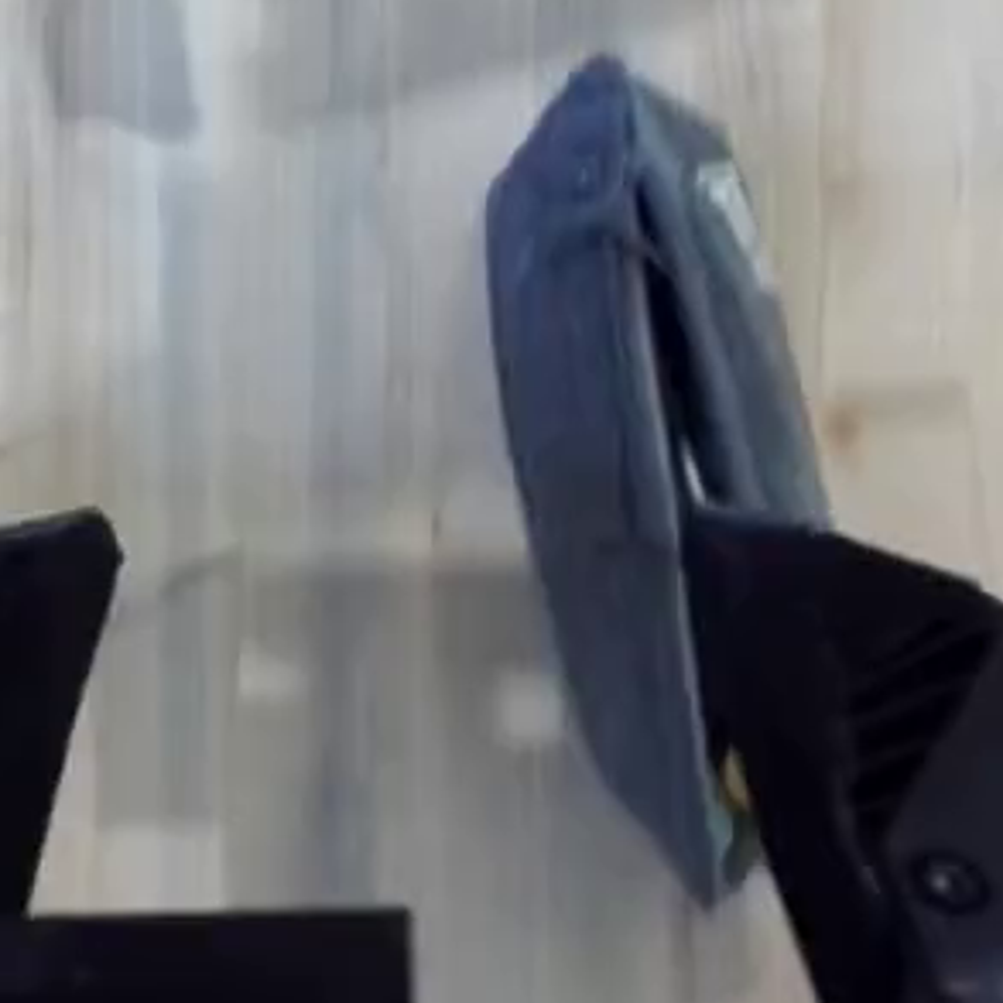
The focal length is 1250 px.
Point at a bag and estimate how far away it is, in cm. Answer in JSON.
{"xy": [631, 439], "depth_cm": 30.4}
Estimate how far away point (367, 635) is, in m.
0.389
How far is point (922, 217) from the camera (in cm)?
39.1
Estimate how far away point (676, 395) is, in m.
0.301
